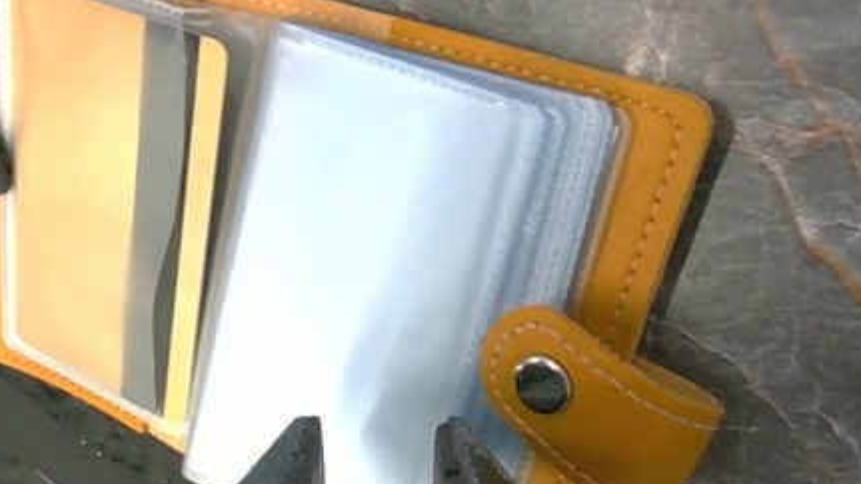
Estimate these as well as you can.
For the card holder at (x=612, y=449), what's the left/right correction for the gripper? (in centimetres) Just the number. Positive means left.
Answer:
-3.5
